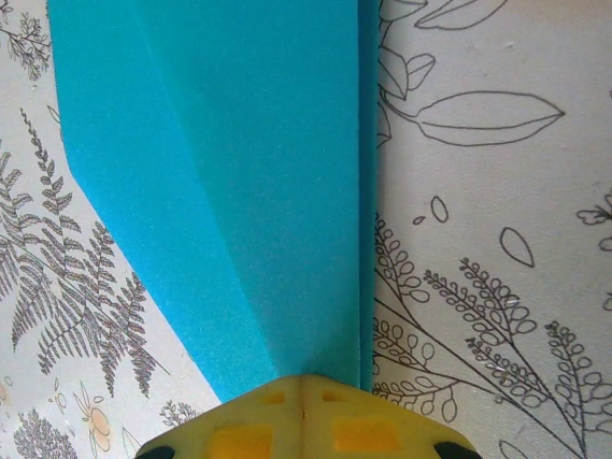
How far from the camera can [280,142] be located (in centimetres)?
7.7

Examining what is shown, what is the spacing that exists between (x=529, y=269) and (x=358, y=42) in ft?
0.149

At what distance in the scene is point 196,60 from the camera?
0.273 feet

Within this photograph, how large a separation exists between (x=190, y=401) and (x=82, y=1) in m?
0.108

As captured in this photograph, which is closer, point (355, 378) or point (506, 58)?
point (506, 58)

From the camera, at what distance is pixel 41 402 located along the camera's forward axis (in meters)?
0.169

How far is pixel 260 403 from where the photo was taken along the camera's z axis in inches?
2.98

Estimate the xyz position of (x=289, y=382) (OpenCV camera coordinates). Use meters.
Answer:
(-0.003, 0.031, 0.085)

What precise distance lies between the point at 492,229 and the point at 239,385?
6.8 cm

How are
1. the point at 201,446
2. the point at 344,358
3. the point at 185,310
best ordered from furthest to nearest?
the point at 185,310, the point at 344,358, the point at 201,446

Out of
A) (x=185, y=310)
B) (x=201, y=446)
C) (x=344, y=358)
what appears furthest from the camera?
(x=185, y=310)

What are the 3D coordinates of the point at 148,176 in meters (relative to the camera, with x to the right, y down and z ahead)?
(-0.037, -0.013, 0.100)

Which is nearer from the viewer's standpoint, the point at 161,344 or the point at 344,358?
the point at 344,358

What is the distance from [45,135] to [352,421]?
0.403 feet

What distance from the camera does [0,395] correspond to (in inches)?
7.50

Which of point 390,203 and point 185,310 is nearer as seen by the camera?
point 390,203

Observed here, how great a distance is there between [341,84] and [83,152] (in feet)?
0.267

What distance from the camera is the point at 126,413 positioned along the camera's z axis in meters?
0.135

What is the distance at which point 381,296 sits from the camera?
80 millimetres

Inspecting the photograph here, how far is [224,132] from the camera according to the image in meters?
0.083

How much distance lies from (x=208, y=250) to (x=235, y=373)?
31 millimetres

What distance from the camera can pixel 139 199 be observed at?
10.4 centimetres

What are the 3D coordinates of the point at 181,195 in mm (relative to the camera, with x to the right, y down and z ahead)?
(-28, -8, 94)
